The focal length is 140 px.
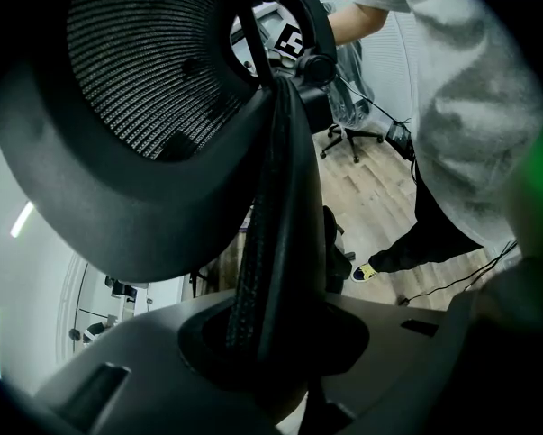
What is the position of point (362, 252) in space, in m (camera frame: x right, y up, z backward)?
(0.637, -0.245, -0.838)

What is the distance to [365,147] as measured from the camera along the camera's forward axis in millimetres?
1171

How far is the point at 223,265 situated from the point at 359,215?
1.510m

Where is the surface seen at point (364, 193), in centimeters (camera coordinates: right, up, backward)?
(77.4, 20.5, -100.6)

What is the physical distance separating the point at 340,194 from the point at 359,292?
0.791 metres

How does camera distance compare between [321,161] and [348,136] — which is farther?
[321,161]

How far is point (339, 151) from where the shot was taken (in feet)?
4.360

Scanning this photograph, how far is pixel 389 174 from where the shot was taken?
3.055 ft

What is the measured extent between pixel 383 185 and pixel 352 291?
869 mm

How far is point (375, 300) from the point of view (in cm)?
66.1

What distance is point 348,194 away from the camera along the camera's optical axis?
108.5 cm

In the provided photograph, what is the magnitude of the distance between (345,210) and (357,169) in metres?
0.448

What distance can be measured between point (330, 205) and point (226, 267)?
4.285 ft

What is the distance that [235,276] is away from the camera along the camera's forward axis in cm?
137.8

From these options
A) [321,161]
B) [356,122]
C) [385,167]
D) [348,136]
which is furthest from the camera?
[321,161]

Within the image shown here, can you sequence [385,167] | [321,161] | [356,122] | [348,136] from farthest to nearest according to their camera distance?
[321,161], [348,136], [385,167], [356,122]

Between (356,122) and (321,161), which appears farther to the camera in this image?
(321,161)

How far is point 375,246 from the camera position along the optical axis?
2.634ft

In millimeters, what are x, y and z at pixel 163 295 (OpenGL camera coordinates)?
(-621, -452, -593)

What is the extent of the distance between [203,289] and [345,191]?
2.007m

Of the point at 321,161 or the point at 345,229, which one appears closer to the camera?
the point at 345,229

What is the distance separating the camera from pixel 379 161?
1.026 meters

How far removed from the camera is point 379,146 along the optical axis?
107.9 centimetres
